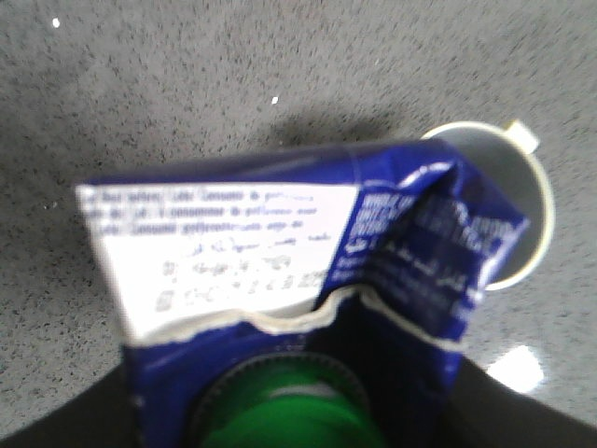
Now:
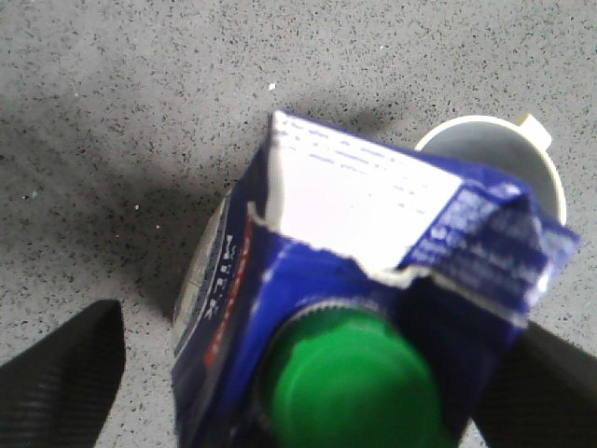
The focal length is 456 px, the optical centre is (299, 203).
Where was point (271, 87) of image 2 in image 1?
[274, 100]
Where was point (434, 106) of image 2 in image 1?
[428, 115]
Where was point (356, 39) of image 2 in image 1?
[353, 55]
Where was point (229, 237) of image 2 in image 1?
moved
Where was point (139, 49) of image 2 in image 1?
[151, 69]
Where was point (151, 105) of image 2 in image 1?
[162, 120]
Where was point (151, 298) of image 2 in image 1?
hidden
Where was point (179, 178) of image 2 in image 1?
hidden
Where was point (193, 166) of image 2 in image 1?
hidden
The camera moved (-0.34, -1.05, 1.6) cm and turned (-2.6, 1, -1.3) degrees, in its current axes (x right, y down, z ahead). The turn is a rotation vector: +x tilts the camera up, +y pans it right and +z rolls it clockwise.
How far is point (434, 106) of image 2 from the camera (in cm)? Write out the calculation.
In image 1: (428, 115)
Lens distortion: small
Corrected for the turn = (428, 115) rotated by (2.6, -1, 1.3) degrees = (423, 97)
Parallax in x = 423 − 434 = -11 px
Pixels from centre = 423 − 299 = 124 px
Depth = (focal length × move right − pixels from centre × move ahead) ÷ parallax = (456 × (-0.34) − 124 × 1.6) ÷ (-11) = (-155.04 − 198.4) ÷ (-11) = -353.44 ÷ (-11) = 32.1 cm
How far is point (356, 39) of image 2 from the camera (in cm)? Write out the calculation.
In image 1: (353, 55)
Lens distortion: small
Corrected for the turn = (353, 55) rotated by (2.6, -1, 1.3) degrees = (349, 33)
Parallax in x = 349 − 356 = -7 px, too small to triangulate
Estimated depth ≈ 32.2 cm
